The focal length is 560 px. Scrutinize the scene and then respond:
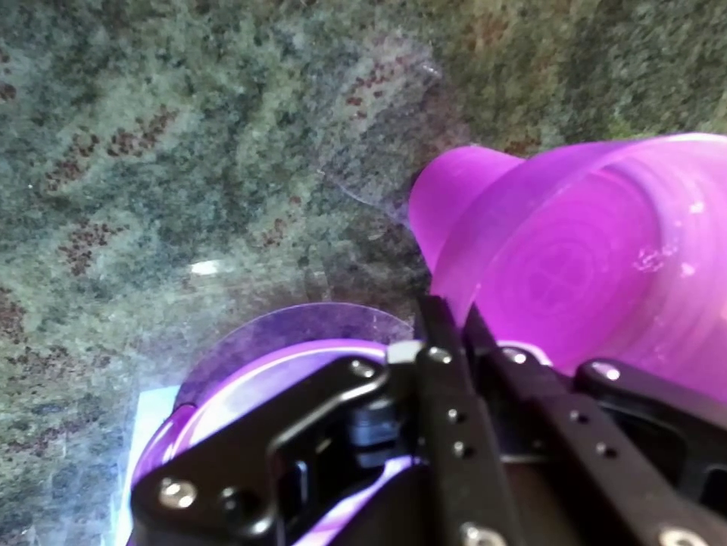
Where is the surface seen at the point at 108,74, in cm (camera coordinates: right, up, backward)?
(-10.5, 8.2, -22.6)

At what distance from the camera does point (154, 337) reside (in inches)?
11.28

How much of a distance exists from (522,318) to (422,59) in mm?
127

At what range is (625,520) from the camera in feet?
0.242

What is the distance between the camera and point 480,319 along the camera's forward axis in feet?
0.493

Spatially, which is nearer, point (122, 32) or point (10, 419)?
point (122, 32)

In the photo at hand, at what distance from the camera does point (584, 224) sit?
0.630 feet

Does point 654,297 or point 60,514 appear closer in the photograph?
point 654,297

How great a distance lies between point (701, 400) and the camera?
0.113 m

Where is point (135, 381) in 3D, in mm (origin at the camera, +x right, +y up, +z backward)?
(-123, -58, -296)

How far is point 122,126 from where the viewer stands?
236 mm

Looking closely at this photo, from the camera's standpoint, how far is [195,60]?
23.1 centimetres

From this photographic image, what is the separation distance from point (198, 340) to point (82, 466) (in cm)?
10.7

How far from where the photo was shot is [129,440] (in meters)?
0.313

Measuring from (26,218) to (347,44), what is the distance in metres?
0.163

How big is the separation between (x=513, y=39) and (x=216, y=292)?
0.617ft

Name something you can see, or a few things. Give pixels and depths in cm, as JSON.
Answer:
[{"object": "dark green stone counter", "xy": [118, 167], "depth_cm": 24.3}, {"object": "small tapered purple plastic cup", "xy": [459, 180], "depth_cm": 23.3}, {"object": "translucent purple plastic bowl", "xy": [641, 266], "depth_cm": 20.1}]

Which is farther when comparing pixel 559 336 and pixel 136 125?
pixel 136 125
